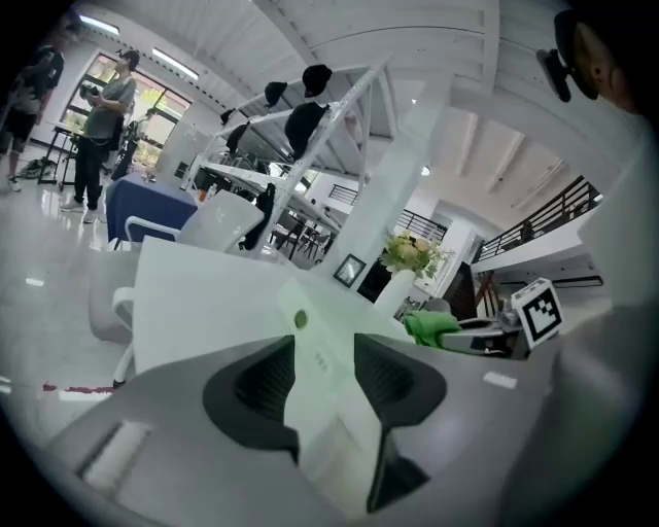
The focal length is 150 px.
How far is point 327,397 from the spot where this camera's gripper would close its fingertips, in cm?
11.2

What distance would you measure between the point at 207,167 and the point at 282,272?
5.292ft

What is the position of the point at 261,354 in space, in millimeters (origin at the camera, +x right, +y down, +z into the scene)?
(-30, 45, 65)

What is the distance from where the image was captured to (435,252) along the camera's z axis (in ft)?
1.347

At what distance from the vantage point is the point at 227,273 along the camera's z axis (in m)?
0.281

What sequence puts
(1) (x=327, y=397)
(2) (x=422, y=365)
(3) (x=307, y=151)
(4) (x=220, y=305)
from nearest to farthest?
(2) (x=422, y=365), (1) (x=327, y=397), (4) (x=220, y=305), (3) (x=307, y=151)

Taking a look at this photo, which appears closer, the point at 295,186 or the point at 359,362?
the point at 359,362

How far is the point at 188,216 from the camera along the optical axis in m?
0.927

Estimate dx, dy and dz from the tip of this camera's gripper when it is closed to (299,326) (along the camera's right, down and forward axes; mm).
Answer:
(-43, 42, 101)

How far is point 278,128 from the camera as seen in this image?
869mm

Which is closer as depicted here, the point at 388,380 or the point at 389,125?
the point at 388,380

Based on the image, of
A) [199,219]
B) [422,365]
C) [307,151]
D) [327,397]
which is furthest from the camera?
[199,219]

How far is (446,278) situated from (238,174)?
2.941 metres

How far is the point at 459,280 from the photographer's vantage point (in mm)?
2023

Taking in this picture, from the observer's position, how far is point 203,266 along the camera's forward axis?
249 mm

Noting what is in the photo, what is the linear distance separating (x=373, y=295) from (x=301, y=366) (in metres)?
1.200

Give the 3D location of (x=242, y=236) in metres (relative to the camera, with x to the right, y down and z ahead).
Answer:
(-0.280, -0.083, 0.498)

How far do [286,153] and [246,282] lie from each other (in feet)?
4.749

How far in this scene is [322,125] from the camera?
50.5 cm

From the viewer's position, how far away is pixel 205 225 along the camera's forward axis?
1.906 feet

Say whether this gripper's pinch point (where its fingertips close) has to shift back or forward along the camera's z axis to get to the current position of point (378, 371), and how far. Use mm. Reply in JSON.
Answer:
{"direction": "back", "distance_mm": 40}

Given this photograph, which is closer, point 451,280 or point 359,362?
point 359,362

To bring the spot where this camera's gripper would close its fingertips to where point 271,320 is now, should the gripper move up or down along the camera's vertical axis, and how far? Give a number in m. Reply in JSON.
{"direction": "down", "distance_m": 0.043}

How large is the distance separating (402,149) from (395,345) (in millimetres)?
1124

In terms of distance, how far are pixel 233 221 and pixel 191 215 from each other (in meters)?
0.791

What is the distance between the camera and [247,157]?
112.2 centimetres

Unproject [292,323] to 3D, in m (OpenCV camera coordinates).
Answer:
(-0.046, 0.096, 0.222)
